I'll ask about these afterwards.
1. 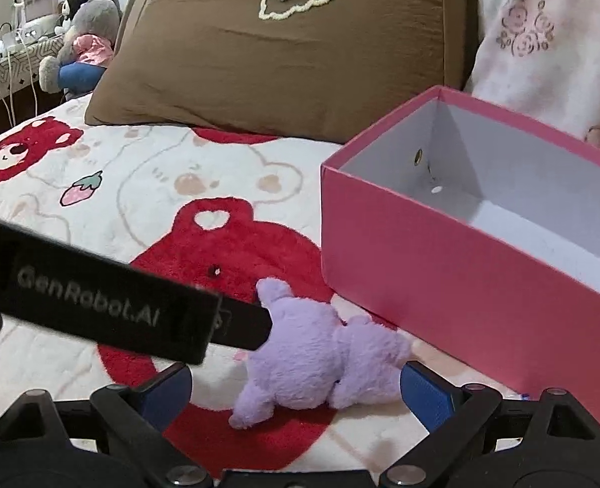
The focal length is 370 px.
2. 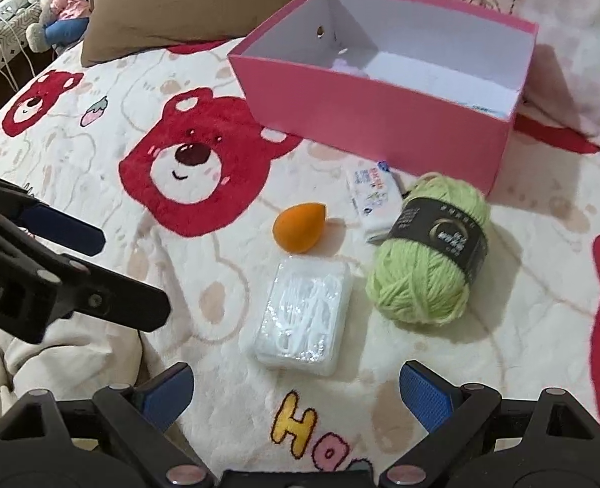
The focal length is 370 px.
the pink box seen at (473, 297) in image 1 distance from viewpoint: 0.197 m
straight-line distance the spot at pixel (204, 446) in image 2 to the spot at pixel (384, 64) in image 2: 0.488 m
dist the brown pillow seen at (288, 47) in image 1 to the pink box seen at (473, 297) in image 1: 0.377 m
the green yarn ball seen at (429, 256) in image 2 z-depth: 0.236 m
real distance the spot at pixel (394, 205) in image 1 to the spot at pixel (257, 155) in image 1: 0.279 m
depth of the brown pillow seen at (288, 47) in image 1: 0.424 m
